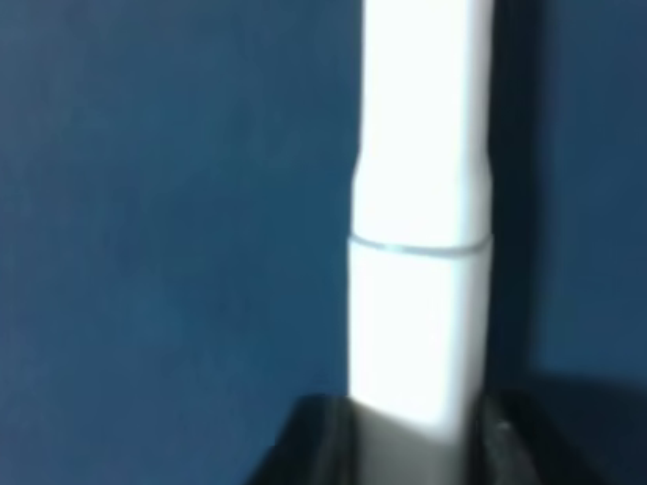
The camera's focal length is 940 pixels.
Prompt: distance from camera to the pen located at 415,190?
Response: Estimated at 100 mm.

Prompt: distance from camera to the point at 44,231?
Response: Estimated at 124 mm.

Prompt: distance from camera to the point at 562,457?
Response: Estimated at 97 mm.

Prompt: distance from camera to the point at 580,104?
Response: Estimated at 107 mm.

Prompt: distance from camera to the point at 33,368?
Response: Estimated at 130 mm.

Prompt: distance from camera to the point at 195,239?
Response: Estimated at 120 mm.

